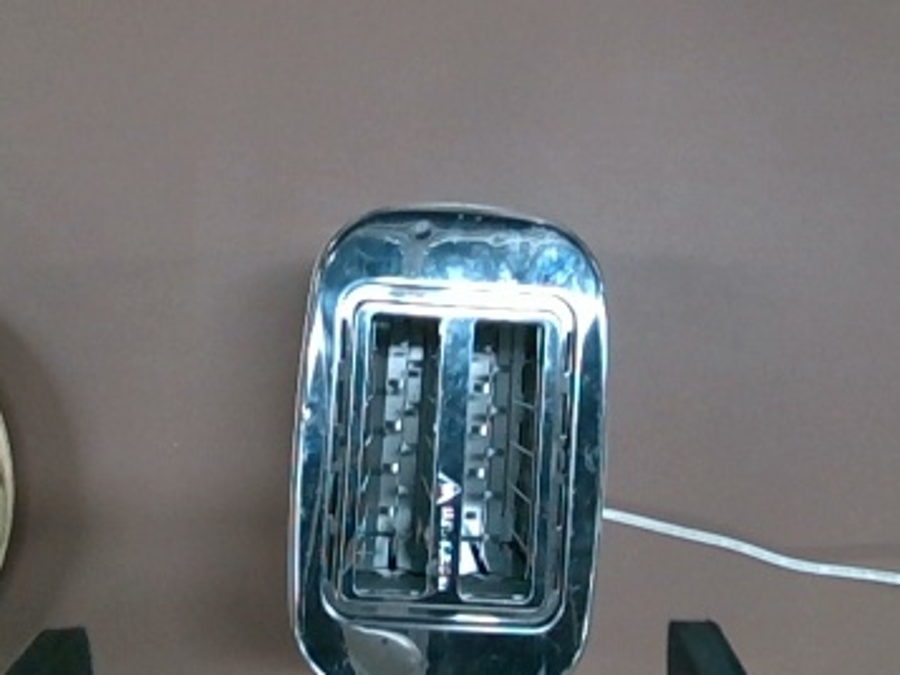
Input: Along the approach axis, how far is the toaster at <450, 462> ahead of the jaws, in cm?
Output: About 32.2 cm along the axis.
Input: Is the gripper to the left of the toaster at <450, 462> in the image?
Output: Yep.
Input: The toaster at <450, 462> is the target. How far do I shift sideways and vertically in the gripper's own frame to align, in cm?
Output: Go 1.6 cm to the right and 6.6 cm down.
